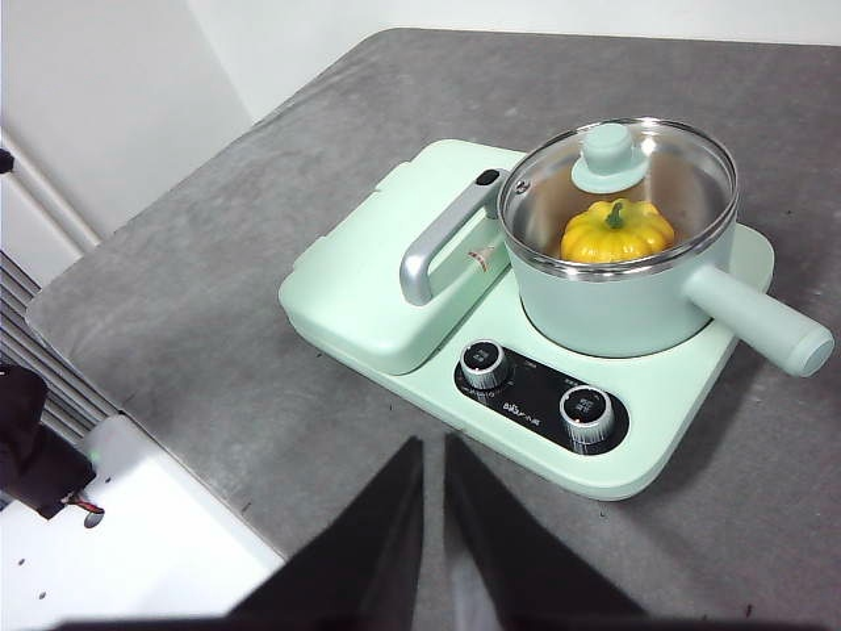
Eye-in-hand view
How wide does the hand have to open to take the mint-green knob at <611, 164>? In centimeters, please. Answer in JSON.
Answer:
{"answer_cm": 4.3}
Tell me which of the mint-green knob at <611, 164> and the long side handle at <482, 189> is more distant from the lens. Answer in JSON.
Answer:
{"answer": "long side handle"}
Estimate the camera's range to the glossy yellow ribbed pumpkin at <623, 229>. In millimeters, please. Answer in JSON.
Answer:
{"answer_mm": 427}
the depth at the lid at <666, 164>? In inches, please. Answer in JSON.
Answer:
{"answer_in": 16.5}
